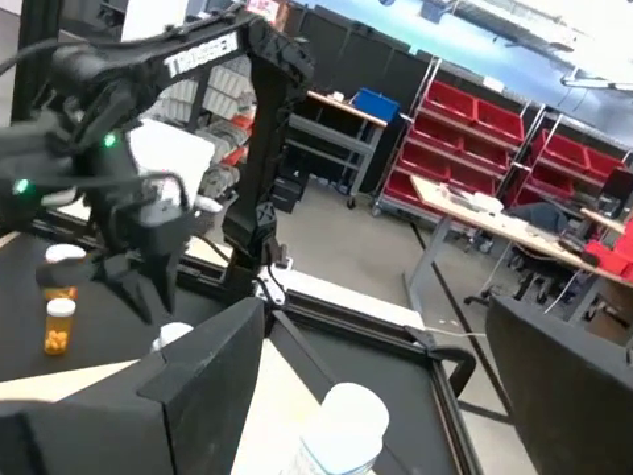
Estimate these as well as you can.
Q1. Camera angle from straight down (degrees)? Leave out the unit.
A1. 71

